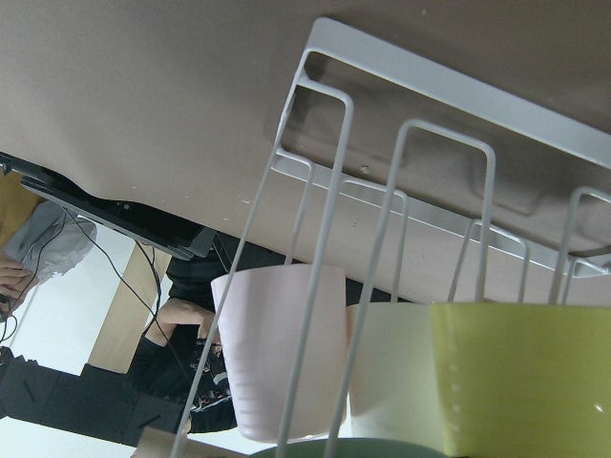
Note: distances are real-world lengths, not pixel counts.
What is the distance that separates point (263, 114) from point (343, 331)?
0.416 feet

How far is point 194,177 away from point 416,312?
25.0 cm

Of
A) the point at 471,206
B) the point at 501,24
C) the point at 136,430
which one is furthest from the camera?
the point at 136,430

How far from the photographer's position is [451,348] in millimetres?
151

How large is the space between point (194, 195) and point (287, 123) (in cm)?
22.9

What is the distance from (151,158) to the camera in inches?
15.03

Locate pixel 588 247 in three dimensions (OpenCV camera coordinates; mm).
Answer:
(184, 10, 288)

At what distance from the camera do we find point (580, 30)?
5.33 inches

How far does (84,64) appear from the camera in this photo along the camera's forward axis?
0.25 meters

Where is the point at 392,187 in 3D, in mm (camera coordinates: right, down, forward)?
(35, -18, 179)

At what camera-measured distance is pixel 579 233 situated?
0.27 meters

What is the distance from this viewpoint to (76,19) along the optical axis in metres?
0.21

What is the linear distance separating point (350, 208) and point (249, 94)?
0.474ft

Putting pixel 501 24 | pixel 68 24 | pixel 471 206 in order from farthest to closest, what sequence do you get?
pixel 471 206
pixel 68 24
pixel 501 24

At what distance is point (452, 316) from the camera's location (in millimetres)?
151

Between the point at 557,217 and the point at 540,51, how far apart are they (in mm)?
142

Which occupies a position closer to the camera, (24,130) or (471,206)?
(471,206)

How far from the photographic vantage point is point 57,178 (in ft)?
1.80

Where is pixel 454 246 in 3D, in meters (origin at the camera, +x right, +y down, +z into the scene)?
(0.122, 0.012, 0.363)

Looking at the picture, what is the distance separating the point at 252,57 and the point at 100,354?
1.05 meters

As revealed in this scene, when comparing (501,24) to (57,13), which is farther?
(57,13)

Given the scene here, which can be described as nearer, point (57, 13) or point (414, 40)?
point (414, 40)

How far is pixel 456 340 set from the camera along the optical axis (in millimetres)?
149
